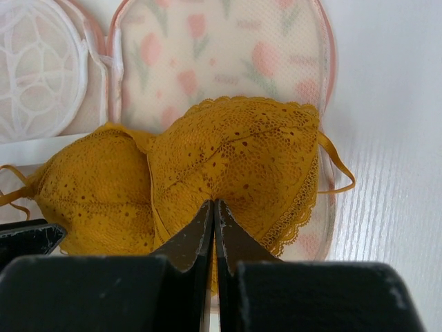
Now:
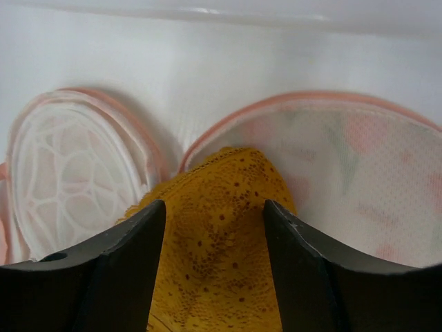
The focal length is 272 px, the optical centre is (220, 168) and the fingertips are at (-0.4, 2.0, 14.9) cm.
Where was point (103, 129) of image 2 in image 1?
[47, 5]
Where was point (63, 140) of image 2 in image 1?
[14, 39]
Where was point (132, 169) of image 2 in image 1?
[72, 29]
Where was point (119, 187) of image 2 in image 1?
[64, 60]
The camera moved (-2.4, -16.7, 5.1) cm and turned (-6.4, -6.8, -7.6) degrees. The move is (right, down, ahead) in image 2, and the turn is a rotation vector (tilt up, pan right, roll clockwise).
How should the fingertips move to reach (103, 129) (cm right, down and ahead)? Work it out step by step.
In image 1: (47, 5)
Lens distortion: small
With the camera's turn undone = (47, 5) rotated by (6.4, 6.8, 7.6) degrees = (103, -48)
Disparity in y = -48 - 129 = -177 px
Pixels from centre = -48 - 168 = -216 px
Depth = (focal length * move down - pixels from centre * move ahead) / disparity = (272 * (-16.7) - (-216) * 5.1) / (-177) = (-4542.4 - (-1101.6)) / (-177) = -3440.8 / (-177) = 19.4 cm
Right of the camera: about -8.5 cm
Down from the camera: about -2.8 cm
From the fingertips = (right, down, depth) - fingertips = (-8.5, -2.8, 19.4) - (-0.4, 2.0, 14.9) = (-8.1, -4.8, 4.5) cm
Would the fingertips close on that exact spot? no
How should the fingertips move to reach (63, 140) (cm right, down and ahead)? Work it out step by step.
In image 1: (14, 39)
Lens distortion: small
With the camera's turn undone = (14, 39) rotated by (6.4, 6.8, 7.6) degrees = (70, -13)
Disparity in y = -13 - 140 = -153 px
Pixels from centre = -13 - 168 = -181 px
Depth = (focal length * move down - pixels from centre * move ahead) / disparity = (272 * (-16.7) - (-181) * 5.1) / (-153) = (-4542.4 - (-923.1)) / (-153) = -3619.3 / (-153) = 23.7 cm
Right of the camera: about -13.9 cm
Down from the camera: about -2.5 cm
From the fingertips = (right, down, depth) - fingertips = (-13.9, -2.5, 23.7) - (-0.4, 2.0, 14.9) = (-13.5, -4.5, 8.8) cm
Would the fingertips close on that exact spot? no
